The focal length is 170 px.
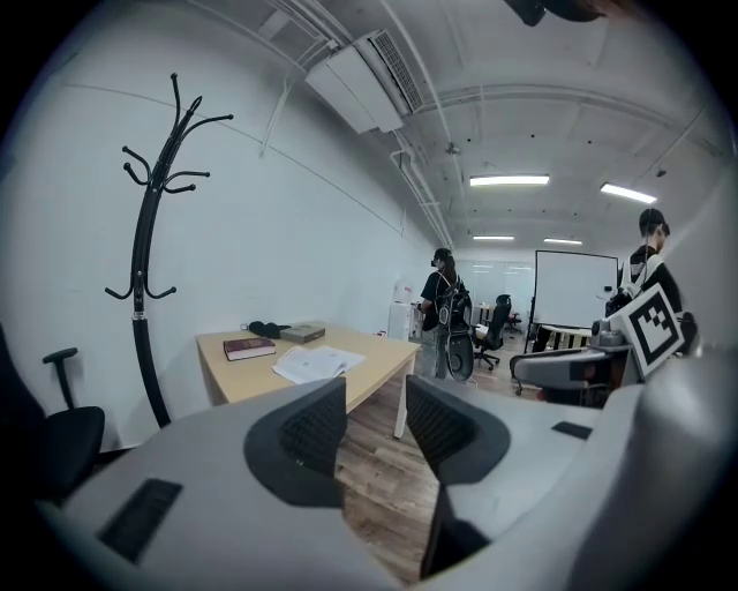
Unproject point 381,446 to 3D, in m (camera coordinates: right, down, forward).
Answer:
(0.052, 1.074, 0.982)

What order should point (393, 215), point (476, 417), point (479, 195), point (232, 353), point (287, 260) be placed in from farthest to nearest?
1. point (479, 195)
2. point (393, 215)
3. point (287, 260)
4. point (232, 353)
5. point (476, 417)

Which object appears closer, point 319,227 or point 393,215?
point 319,227

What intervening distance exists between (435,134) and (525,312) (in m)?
5.305

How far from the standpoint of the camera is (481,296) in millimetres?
4793

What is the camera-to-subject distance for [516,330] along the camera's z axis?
14.510ft

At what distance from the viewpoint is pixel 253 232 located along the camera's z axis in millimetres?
1038

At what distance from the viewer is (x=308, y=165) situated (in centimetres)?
133.9

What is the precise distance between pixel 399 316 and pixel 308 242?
6.465 ft

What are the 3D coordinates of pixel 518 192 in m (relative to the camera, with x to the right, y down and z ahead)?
(3.563, -2.470, 3.206)

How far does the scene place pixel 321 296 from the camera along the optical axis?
1.650 metres

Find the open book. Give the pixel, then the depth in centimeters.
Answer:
(317, 364), 61.7 centimeters

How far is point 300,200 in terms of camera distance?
4.384 ft

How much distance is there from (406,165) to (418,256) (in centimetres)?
225.9

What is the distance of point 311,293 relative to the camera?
1.554 meters

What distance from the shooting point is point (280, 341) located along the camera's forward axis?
92.4 cm

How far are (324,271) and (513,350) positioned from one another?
4084 mm

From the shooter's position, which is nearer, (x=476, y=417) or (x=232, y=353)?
(x=476, y=417)
